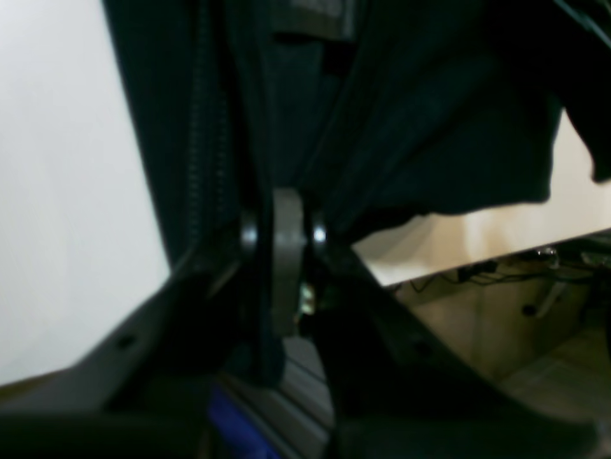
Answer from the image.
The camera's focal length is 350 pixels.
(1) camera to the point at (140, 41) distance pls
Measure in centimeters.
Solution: Around 15.4 cm
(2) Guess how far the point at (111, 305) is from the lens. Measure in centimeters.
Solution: Around 16.8 cm
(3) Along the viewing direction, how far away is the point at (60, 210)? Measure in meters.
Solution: Around 0.152 m
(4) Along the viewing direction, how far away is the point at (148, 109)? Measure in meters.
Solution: Around 0.162 m
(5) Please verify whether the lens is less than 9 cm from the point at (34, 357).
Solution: No
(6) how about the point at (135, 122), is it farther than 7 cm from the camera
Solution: Yes
